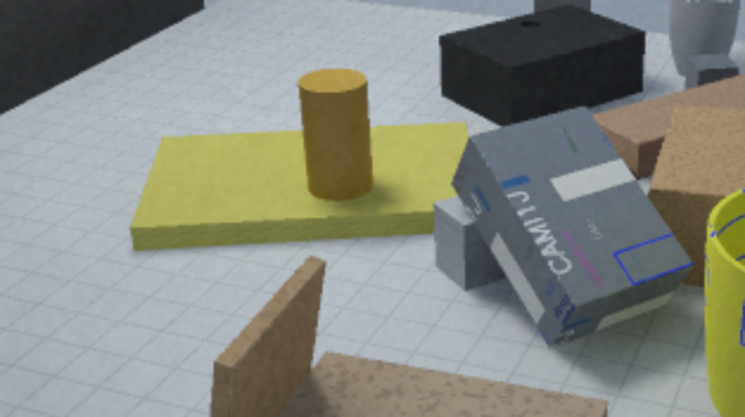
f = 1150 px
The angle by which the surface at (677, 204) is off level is 89 deg.
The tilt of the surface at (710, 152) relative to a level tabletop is 0 deg.
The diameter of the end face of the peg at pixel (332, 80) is 3.9 centimetres.
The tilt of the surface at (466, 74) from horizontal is 90 deg.
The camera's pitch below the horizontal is 27 deg.
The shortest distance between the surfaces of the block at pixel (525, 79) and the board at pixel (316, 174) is 3.5 centimetres.
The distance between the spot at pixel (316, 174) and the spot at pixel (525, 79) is 18.7 centimetres.
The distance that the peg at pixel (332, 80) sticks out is 6.7 centimetres.
